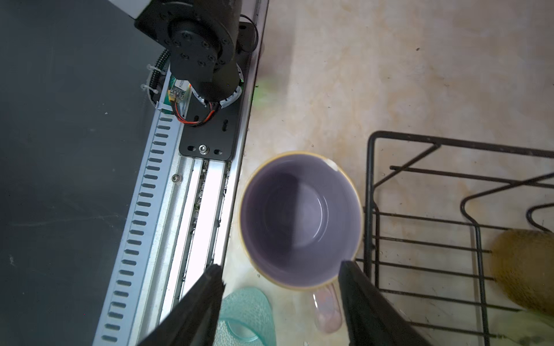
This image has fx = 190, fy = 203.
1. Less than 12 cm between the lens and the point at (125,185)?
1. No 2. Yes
1. No
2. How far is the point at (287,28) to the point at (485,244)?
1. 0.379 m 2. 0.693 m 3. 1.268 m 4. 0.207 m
1. 0.379 m
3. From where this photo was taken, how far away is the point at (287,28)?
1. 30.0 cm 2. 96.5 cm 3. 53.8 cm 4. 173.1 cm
1. 30.0 cm
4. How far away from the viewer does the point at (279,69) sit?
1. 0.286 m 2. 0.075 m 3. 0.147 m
1. 0.286 m
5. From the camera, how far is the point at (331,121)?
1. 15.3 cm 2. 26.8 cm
2. 26.8 cm
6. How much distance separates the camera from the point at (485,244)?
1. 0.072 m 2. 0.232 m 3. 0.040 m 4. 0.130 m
2. 0.232 m
